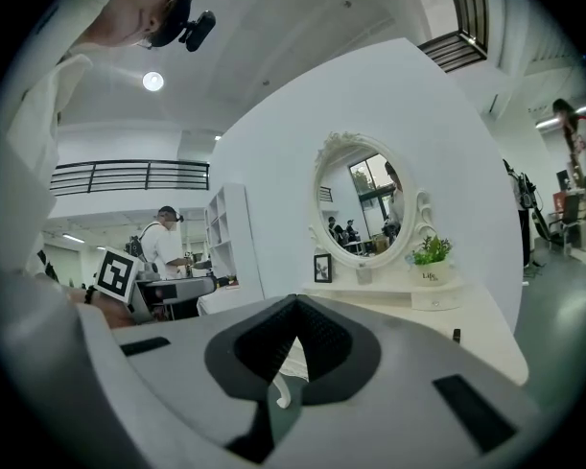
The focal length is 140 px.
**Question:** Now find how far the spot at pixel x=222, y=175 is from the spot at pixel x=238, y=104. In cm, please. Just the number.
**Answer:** 337.9

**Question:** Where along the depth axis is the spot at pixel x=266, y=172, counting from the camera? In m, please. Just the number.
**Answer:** 1.311

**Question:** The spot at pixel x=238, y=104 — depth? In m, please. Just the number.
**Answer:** 3.589

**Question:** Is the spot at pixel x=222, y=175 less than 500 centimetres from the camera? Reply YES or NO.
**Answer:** YES

